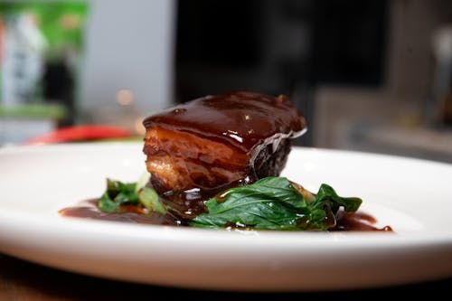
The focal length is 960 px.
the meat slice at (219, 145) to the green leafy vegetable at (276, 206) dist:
3.9 centimeters
